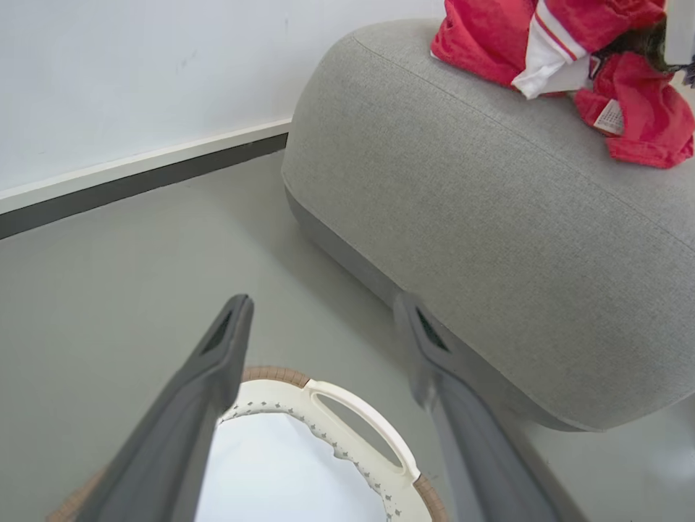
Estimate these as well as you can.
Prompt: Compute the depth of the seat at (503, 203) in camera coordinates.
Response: 36.4 cm or so.

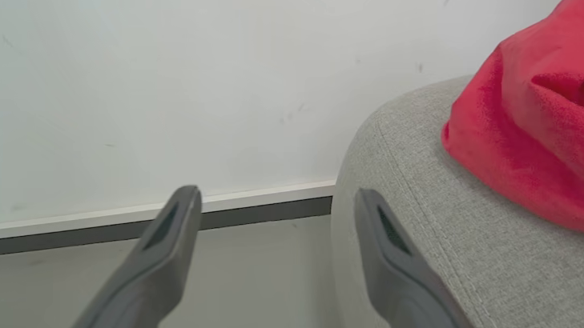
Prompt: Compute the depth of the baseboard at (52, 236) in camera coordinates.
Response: 68.2 cm or so.

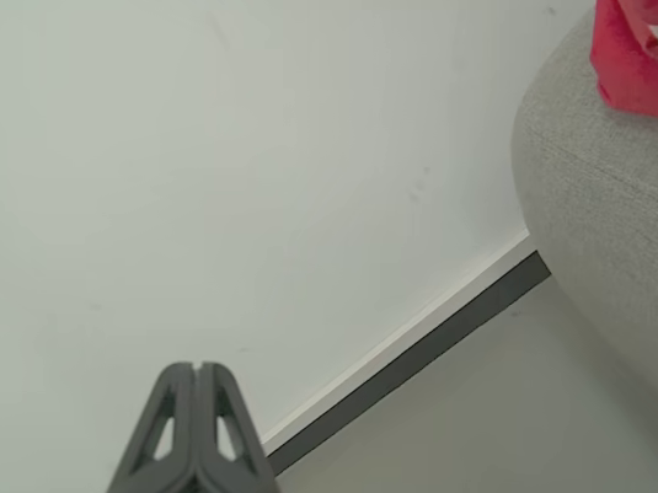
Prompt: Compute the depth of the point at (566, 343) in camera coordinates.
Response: 71.3 cm or so.

